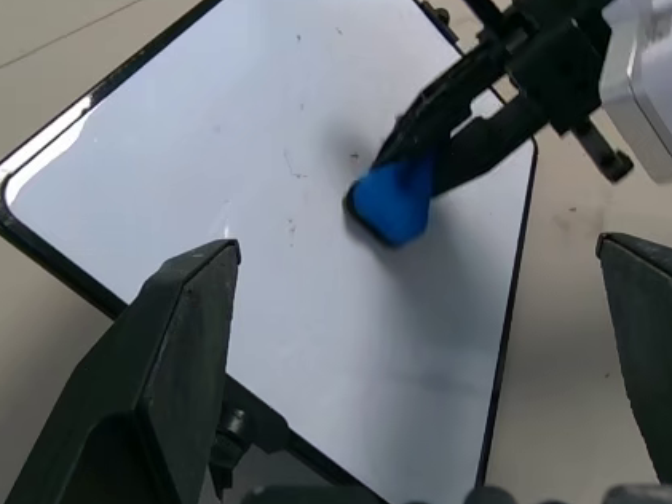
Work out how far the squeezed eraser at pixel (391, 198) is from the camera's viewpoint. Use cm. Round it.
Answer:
~11 cm
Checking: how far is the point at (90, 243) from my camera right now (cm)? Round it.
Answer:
~7 cm
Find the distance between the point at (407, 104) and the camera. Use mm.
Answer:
~134 mm
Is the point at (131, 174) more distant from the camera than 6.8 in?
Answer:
no
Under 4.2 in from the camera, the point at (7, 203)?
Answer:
yes
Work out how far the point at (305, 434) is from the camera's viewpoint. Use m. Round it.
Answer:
~0.08 m
